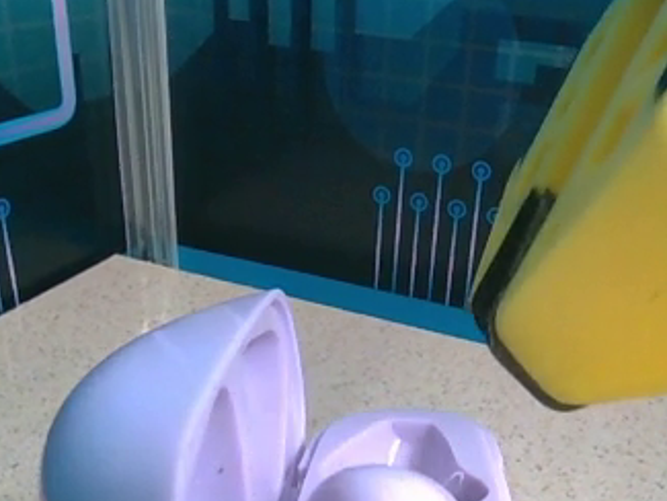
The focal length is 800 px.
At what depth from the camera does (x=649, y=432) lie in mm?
559

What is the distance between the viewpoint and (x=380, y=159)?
0.74 m

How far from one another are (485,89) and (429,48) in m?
0.06

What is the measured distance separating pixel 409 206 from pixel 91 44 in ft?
1.08

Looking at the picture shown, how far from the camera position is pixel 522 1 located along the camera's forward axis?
2.081 feet

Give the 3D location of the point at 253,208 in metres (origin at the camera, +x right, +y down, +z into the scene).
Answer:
(-0.079, -0.042, 0.818)

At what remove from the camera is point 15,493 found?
495 mm

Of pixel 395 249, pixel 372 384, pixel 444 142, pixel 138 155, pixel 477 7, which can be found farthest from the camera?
pixel 138 155

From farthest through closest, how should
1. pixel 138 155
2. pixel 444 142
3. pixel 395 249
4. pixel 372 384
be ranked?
pixel 138 155 → pixel 395 249 → pixel 444 142 → pixel 372 384

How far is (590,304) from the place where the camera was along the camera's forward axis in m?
0.09

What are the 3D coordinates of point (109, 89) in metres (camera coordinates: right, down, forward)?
(-0.214, -0.154, 0.791)

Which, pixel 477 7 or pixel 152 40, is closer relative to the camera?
pixel 477 7

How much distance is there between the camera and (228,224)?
0.84m

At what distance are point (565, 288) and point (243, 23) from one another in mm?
705

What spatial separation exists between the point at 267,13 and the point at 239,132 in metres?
0.12

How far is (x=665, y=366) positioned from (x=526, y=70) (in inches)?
23.72

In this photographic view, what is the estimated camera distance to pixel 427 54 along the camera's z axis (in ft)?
2.24

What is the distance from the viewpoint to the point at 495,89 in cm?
66.8

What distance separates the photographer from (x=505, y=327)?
0.09m

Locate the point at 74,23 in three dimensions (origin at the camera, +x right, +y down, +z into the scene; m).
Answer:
(-0.229, -0.202, 0.735)

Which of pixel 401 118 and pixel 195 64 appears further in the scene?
pixel 195 64

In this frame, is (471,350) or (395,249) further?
(395,249)
